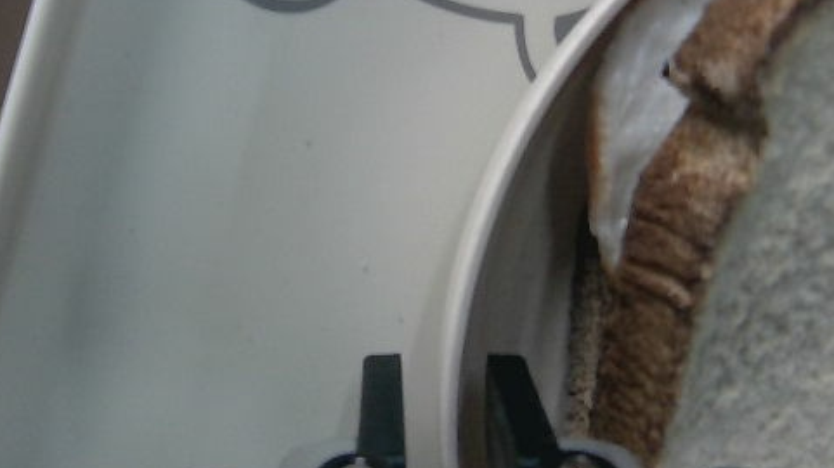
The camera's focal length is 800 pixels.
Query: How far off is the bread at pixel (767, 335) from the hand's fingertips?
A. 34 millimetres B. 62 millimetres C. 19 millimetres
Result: B. 62 millimetres
